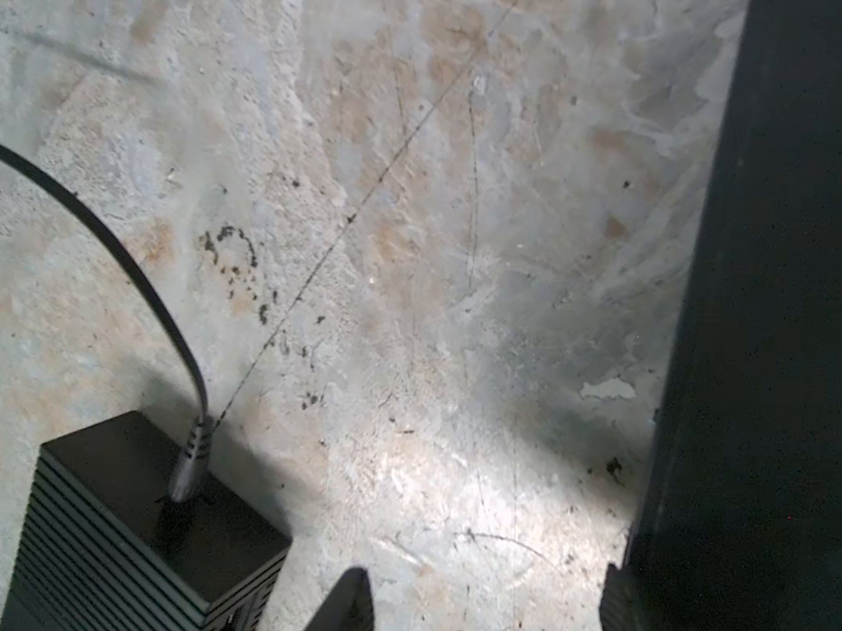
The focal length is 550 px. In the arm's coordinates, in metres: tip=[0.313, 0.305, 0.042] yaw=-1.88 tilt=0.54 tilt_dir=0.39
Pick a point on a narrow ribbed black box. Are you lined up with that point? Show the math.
Narrow ribbed black box: at (138, 595)
Going straight down, the gripper lands at: (536, 506)
Gap right in the image: about -0.096 m
Gap up in the image: about -0.025 m
Image right, in the arm's axes = (cos(yaw), sin(yaw)) = (cos(-1.88), sin(-1.88)) = (-0.304, -0.953)
Image up, in the arm's axes = (-sin(yaw), cos(yaw)) = (0.953, -0.304)
Move = gap right * image right + gap up * image up = -0.096 * (-0.304, -0.953) + (-0.025) * (0.953, -0.304) = (0.005, 0.099) m
Target = tip + move = (0.313, 0.305) + (0.005, 0.099) = (0.318, 0.404) m
Distance to move = sqrt(0.005^2 + 0.099^2) = 0.099 m
Lined up (within 0.02 m)? 0.099 >= 0.02, so no
